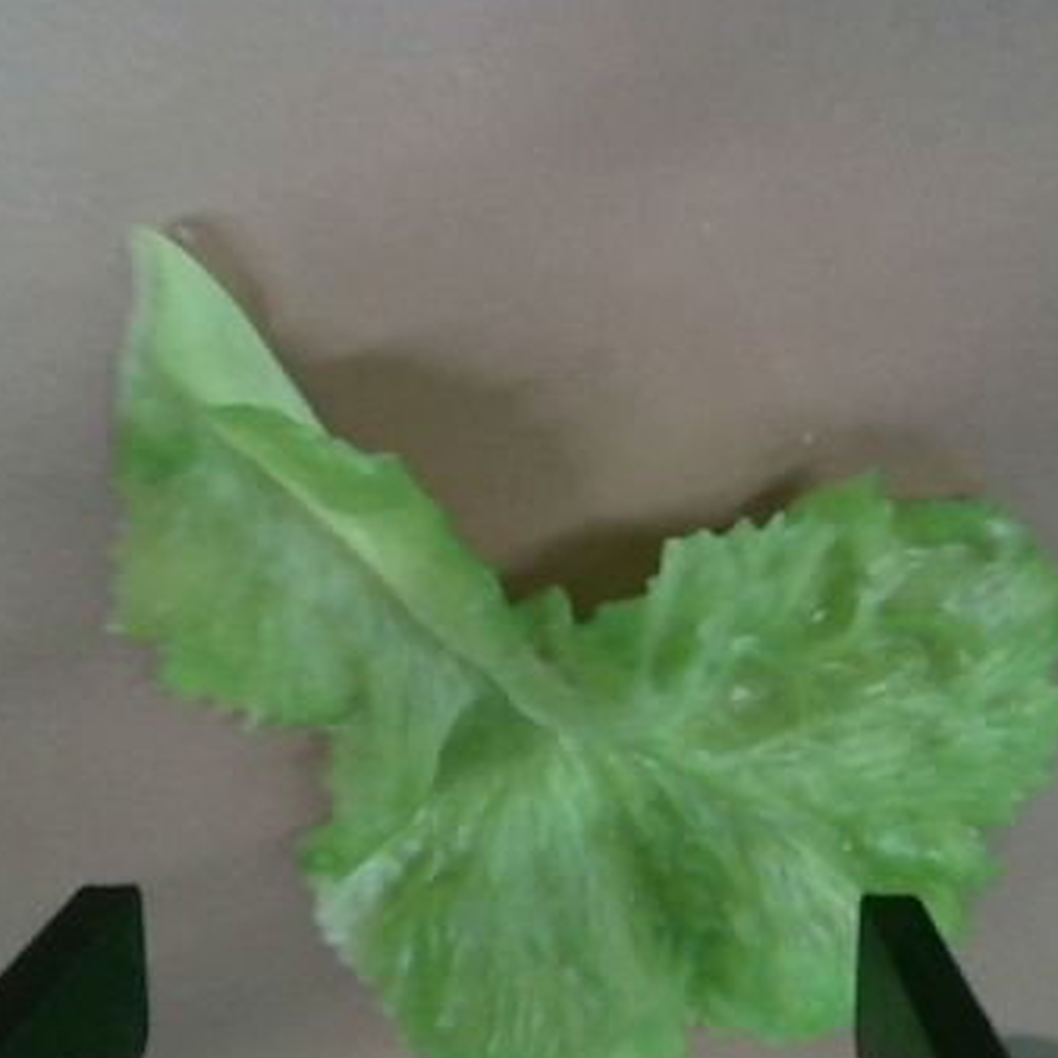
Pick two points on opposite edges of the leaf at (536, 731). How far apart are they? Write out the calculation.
True size ~ 14.9 cm
Edges: (117, 594), (983, 877)
Size in the image = sqrt((983 - 117)**2 + (877 - 594)**2) = 911 px
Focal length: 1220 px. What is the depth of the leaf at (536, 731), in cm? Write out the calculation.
Distance from the camera = focal length * true size / size in the image = 1220 * 14.9 / 911 = 20.0 cm
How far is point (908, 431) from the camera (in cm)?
18.3
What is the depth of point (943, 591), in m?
0.18
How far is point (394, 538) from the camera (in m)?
0.17
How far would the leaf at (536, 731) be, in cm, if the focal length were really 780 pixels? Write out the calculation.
Distance from the camera = focal length * true size / size in the image = 780 * 14.9 / 911 = 12.8 cm
